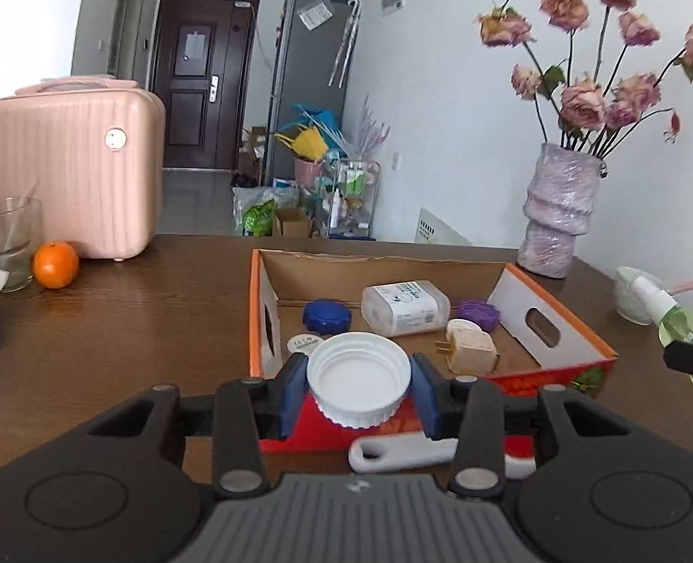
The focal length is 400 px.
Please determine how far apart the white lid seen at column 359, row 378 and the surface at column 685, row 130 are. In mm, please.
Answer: 811 millimeters.
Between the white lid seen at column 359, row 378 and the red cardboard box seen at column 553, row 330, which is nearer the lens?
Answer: The white lid.
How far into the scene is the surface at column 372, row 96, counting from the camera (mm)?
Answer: 2289 millimeters.
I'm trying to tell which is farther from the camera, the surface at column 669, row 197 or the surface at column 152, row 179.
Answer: The surface at column 669, row 197.
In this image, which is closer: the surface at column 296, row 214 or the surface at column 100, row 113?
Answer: The surface at column 100, row 113.
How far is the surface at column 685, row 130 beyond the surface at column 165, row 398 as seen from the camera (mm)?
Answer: 436 millimeters.
